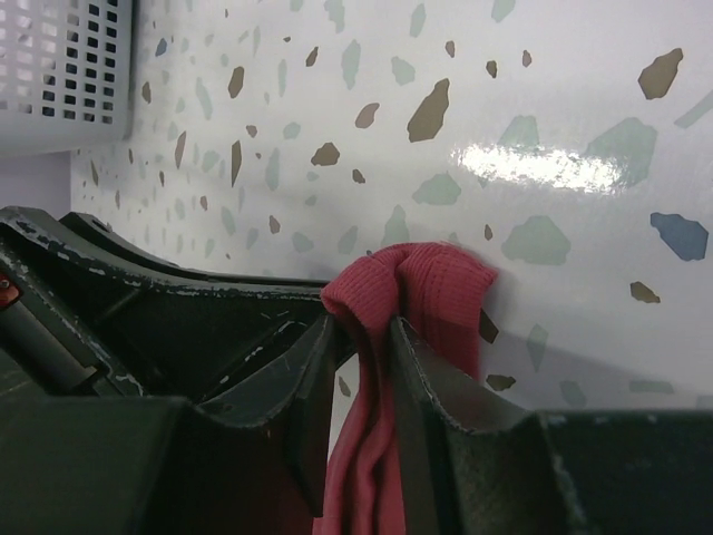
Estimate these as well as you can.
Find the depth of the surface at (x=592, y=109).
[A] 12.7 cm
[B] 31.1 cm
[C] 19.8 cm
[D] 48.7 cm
[A] 12.7 cm
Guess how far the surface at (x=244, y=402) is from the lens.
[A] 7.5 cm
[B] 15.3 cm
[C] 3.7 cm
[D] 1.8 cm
[A] 7.5 cm
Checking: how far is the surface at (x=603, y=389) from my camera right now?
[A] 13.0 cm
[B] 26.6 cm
[A] 13.0 cm
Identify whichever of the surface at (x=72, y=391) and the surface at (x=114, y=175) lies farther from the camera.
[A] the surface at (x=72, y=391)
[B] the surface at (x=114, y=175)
[B] the surface at (x=114, y=175)
